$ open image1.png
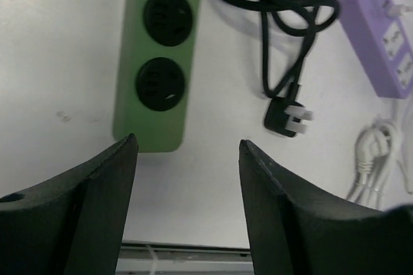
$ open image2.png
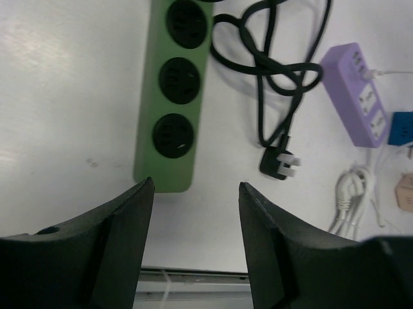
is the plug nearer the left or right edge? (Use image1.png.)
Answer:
right
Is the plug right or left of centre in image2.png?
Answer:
right
